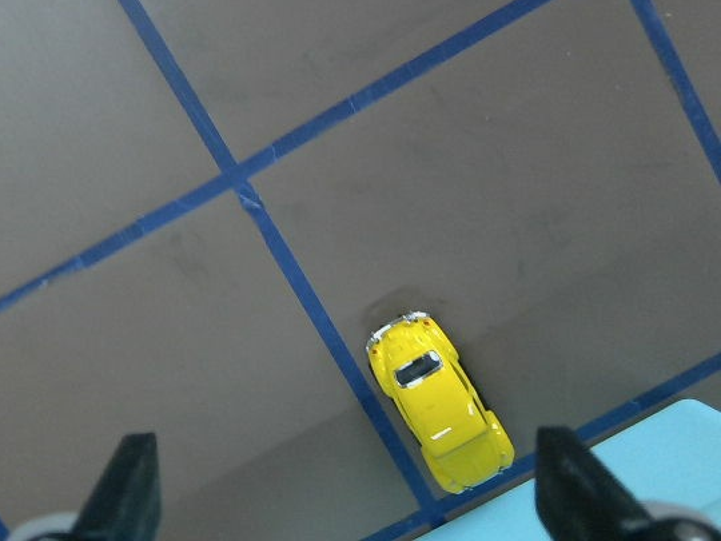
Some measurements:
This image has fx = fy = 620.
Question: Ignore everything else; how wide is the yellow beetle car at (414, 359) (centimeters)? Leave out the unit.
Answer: 4.2

